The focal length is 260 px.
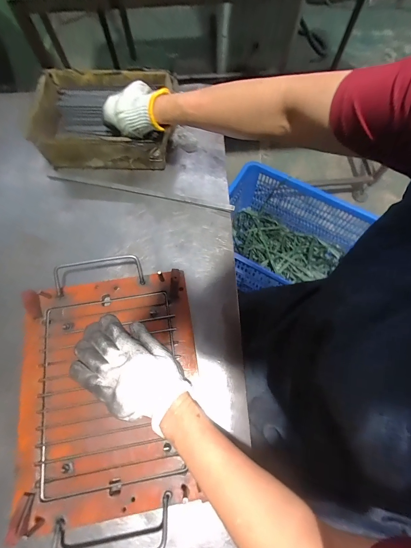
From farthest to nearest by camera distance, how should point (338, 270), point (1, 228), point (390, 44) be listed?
point (390, 44)
point (1, 228)
point (338, 270)

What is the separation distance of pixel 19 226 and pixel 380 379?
0.550 meters

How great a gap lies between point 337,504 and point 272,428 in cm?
12.1

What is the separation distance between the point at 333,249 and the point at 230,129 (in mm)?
951

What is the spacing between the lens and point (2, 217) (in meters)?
0.459

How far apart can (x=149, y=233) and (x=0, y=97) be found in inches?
18.98

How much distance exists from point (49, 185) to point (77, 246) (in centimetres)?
14.4

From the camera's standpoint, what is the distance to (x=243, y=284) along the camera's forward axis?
1081mm

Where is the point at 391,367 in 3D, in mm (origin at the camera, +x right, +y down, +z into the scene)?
(154, 77, 220)

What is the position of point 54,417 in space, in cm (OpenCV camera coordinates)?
(-20.3, 19.3, 35.5)

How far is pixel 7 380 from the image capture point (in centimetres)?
38.5

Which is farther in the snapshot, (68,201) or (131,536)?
(68,201)

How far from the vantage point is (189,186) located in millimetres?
505

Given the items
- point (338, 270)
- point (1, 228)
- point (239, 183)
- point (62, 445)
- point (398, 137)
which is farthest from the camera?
point (239, 183)

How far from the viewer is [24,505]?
31.6 cm

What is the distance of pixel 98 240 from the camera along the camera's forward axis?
458mm

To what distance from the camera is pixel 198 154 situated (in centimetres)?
52.8

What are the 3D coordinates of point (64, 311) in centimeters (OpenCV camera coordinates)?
(-21.6, 5.8, 40.5)

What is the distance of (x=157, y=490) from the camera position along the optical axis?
33.1cm

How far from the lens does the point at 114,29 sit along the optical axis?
155.0 centimetres

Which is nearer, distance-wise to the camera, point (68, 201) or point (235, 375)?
point (235, 375)

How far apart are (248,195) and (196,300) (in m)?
0.834

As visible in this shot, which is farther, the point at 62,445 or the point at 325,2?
the point at 325,2
